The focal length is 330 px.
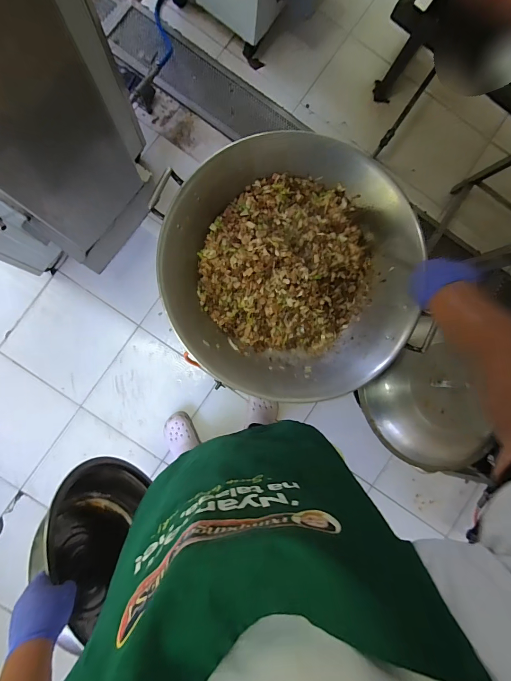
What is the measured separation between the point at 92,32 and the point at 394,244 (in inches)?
35.18

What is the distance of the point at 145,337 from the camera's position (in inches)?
53.88

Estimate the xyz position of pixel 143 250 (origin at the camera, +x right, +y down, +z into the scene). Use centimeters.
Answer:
(-43.5, -34.9, 129.4)

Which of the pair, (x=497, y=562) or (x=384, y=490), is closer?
(x=497, y=562)

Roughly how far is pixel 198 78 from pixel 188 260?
1067 millimetres

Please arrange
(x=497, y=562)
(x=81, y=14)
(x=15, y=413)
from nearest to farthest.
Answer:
(x=497, y=562), (x=81, y=14), (x=15, y=413)

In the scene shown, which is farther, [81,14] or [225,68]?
[225,68]

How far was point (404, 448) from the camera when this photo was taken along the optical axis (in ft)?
3.097

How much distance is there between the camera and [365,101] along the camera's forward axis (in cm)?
142.2

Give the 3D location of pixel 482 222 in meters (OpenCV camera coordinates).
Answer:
(0.974, -0.507, 1.436)

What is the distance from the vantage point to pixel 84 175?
90.6cm

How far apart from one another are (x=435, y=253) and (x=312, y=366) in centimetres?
85.5

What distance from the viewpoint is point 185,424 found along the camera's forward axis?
1332 millimetres

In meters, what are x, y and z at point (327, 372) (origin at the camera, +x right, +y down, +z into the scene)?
(0.192, 0.086, 0.888)

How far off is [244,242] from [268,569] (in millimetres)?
795

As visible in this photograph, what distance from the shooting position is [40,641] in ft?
1.542

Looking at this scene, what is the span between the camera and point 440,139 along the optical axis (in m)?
1.481

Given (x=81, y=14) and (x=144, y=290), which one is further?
(x=144, y=290)

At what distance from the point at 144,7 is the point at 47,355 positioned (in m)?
1.488

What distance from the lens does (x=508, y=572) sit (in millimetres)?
210

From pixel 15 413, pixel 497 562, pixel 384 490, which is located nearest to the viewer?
pixel 497 562

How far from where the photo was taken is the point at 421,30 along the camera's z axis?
1.174 metres

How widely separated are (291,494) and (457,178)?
5.673ft
